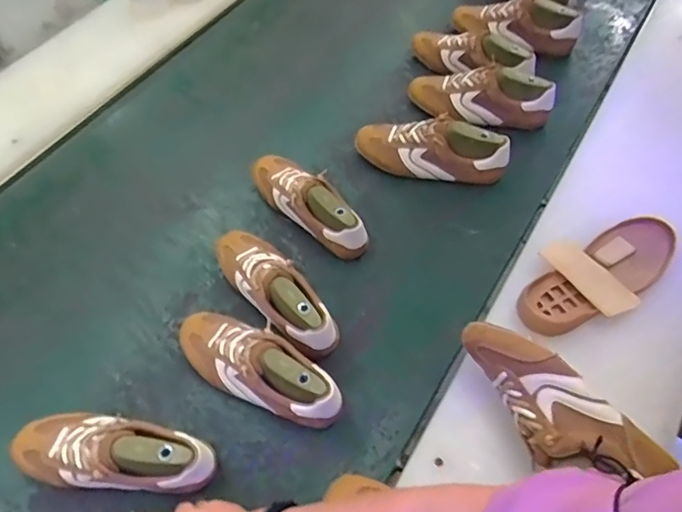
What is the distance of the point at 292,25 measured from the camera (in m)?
1.271

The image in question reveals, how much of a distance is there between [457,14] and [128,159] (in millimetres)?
801

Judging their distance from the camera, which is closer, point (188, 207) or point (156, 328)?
point (156, 328)

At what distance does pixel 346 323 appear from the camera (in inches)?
30.48

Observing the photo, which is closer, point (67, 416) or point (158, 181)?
point (67, 416)

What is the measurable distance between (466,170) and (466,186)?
0.030 meters

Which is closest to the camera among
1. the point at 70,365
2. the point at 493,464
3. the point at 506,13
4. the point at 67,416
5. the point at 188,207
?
the point at 493,464

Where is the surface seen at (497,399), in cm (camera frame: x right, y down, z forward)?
(18.6, 17.0, 61.1)

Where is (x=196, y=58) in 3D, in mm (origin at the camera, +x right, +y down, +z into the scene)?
(-341, -465, 1212)

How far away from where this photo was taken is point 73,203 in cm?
93.0

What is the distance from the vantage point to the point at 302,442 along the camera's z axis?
67.3 cm

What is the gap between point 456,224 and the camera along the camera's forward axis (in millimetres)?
858

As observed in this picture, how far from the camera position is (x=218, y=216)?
0.905 m

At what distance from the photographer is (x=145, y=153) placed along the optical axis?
1.021m

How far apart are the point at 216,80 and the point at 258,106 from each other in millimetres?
158

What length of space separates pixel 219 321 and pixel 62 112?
0.644m

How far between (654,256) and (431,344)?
33.6 centimetres

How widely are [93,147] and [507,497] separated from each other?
992mm

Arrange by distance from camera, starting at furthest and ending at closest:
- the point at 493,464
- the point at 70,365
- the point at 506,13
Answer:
the point at 506,13 → the point at 70,365 → the point at 493,464

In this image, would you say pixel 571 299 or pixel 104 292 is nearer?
pixel 571 299

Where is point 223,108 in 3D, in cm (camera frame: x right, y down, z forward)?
(-24.9, -31.0, 108.2)

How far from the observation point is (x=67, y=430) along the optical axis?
0.646m

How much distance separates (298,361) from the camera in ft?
2.168
